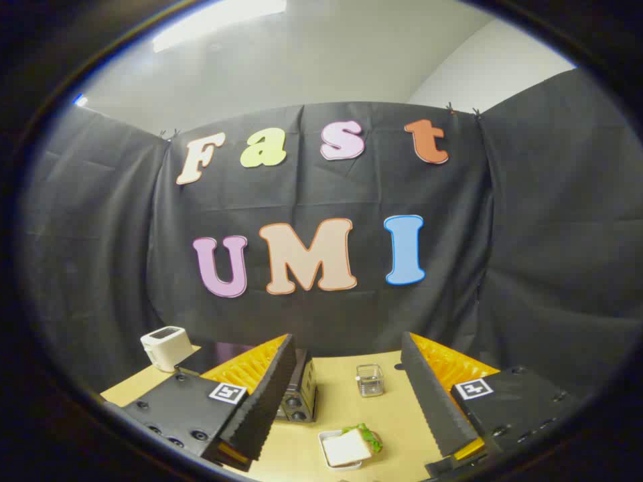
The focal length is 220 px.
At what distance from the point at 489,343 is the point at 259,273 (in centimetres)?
109.9

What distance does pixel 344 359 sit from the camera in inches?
31.06

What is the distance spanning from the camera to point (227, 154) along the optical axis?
37.66 inches

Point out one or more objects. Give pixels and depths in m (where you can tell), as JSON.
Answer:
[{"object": "small white tray", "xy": [327, 461]}, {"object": "counter", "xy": [339, 395], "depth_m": 0.536}]

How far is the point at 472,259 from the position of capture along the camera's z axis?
2.590 feet

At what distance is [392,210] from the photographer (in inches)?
32.86

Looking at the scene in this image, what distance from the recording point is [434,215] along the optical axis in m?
0.817

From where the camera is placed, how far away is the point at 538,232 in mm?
516

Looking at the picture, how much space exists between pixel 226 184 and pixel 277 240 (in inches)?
16.40

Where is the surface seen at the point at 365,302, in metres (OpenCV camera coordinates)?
(0.171, 0.281, 0.831)

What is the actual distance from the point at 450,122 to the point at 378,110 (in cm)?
38.7

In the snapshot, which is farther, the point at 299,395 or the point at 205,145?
the point at 205,145

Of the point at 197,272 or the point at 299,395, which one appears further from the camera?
the point at 197,272

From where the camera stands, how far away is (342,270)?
32.98 inches

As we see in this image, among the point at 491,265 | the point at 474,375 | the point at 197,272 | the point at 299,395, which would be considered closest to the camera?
the point at 474,375

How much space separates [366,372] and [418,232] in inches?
24.70

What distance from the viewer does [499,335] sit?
2.044ft

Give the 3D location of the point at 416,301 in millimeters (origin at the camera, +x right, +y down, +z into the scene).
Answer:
(381, 284, 804)
